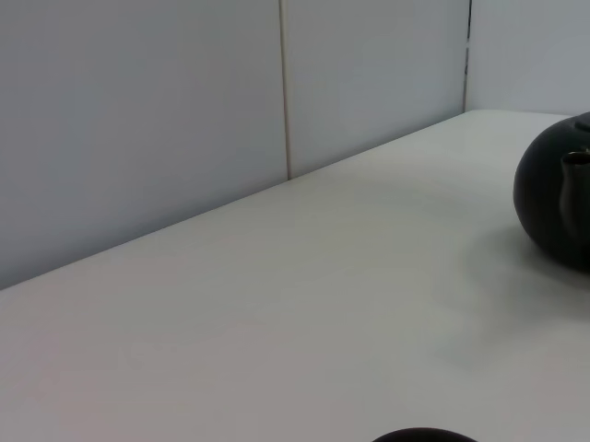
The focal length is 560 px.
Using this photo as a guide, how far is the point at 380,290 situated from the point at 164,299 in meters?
0.136

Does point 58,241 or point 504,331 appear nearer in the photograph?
point 504,331

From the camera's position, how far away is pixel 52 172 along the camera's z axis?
39.5 cm

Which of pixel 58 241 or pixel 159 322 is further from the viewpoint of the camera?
pixel 58 241

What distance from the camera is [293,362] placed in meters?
0.285

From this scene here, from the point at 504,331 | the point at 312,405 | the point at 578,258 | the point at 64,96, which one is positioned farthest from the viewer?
the point at 64,96

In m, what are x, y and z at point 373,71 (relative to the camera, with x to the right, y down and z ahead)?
(0.099, -0.178, 0.660)

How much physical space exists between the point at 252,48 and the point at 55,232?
0.235 metres

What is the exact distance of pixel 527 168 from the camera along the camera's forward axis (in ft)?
1.183

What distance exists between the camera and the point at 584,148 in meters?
0.327

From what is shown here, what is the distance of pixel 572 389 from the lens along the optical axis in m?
0.254

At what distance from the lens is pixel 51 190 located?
1.305ft

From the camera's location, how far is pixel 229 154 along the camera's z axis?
51.5 centimetres

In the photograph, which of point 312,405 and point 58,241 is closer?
point 312,405

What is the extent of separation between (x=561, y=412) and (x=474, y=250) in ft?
0.550

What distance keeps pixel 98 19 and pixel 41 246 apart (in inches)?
6.47

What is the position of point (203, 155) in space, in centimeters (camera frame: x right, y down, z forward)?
(-7.5, -6.0, 49.2)

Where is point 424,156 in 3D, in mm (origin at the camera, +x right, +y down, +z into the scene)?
(154, -76, 637)

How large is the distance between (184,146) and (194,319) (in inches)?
7.51

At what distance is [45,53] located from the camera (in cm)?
37.3

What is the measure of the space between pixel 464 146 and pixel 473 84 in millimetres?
233

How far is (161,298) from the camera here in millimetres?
358

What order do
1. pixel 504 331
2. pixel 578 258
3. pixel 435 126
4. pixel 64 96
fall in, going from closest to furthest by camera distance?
pixel 504 331
pixel 578 258
pixel 64 96
pixel 435 126
